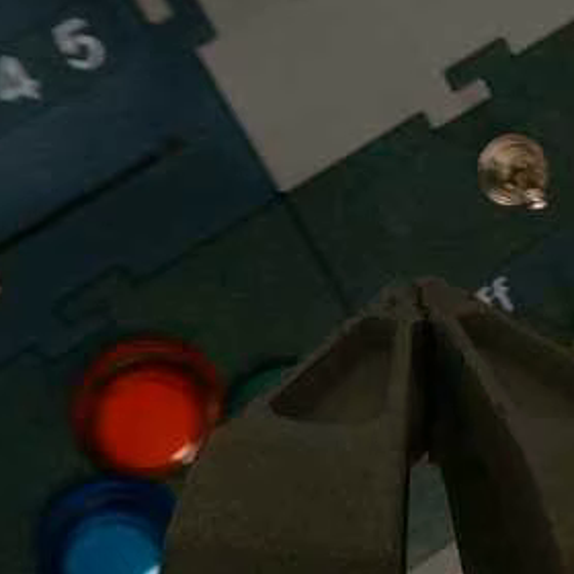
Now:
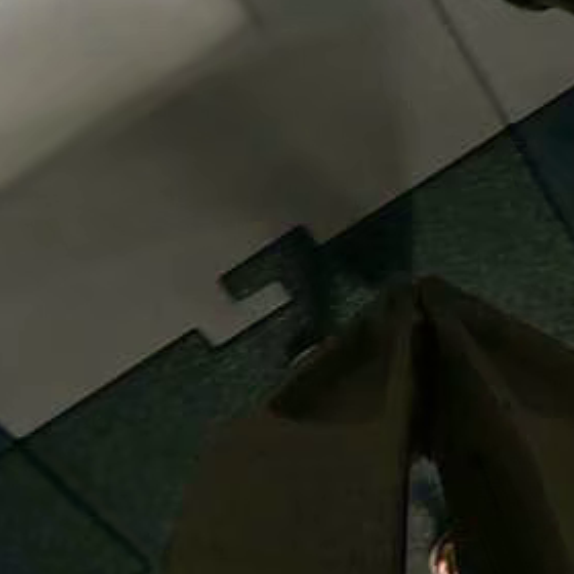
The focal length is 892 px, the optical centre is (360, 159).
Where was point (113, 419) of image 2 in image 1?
[353, 183]
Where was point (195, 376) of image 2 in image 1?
[417, 152]
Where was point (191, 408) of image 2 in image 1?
[410, 181]
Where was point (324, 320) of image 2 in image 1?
[513, 116]
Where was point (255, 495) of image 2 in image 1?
on the gripper
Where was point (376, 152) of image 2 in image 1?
out of view
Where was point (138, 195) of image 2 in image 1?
out of view
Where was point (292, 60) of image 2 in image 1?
out of view
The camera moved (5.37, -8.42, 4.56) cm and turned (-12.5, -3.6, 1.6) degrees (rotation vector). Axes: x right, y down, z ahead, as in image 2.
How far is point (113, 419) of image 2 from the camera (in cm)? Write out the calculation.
In image 1: (353, 183)
Lens distortion: small
Without the rotation = (353, 183) rotated by (12.5, 3.6, -1.6) degrees = (408, -14)
Shift in y = -14 − 419 = -433 px
Pixels from centre = -14 − 159 = -173 px
Depth = (focal length × move down − pixels from centre × move ahead) ÷ shift = (892 × (-8.42) − (-173) × 4.56) ÷ (-433) = (-7510.64 − (-788.88)) ÷ (-433) = -6721.76 ÷ (-433) = 15.5 cm
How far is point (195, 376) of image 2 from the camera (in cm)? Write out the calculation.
In image 1: (417, 152)
Lens distortion: small
Without the rotation = (417, 152) rotated by (12.5, 3.6, -1.6) degrees = (473, -49)
Shift in y = -49 − 376 = -425 px
Pixels from centre = -49 − 159 = -208 px
Depth = (focal length × move down − pixels from centre × move ahead) ÷ shift = (892 × (-8.42) − (-208) × 4.56) ÷ (-425) = (-7510.64 − (-948.48)) ÷ (-425) = -6562.16 ÷ (-425) = 15.4 cm
